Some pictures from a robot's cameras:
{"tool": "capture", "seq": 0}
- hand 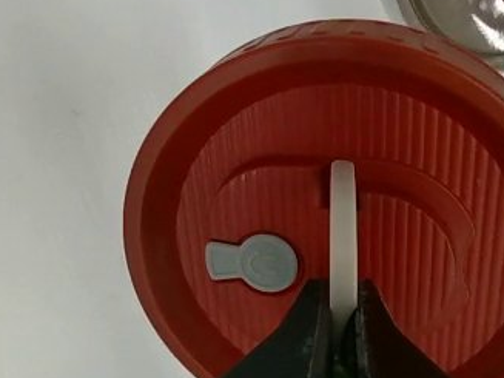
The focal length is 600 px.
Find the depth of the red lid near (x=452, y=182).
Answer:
Its depth is about 5.4 in.
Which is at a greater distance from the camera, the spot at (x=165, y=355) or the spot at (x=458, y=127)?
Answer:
Looks like the spot at (x=165, y=355).
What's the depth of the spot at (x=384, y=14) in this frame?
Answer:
13.1 in.
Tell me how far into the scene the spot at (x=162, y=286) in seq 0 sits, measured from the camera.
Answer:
Around 6.5 in.
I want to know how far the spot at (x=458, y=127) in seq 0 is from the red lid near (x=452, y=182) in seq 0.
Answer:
approx 0.5 in
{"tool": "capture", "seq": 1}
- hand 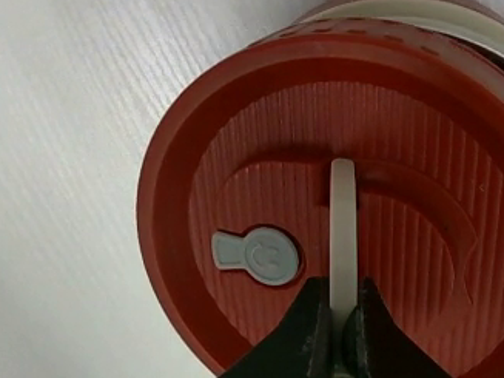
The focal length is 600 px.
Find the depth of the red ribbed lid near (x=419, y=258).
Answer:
Depth: 5.6 in.
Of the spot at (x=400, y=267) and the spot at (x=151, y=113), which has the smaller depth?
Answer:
Should be the spot at (x=400, y=267).
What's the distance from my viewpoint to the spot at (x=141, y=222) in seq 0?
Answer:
Its depth is about 6.2 in.
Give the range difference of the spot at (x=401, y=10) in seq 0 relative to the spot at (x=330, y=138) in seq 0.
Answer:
About 7.5 in further away.
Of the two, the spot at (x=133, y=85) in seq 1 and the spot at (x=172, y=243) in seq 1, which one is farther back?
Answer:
The spot at (x=133, y=85) in seq 1 sits farther back.
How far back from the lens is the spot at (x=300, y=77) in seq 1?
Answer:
The depth is 5.4 in.
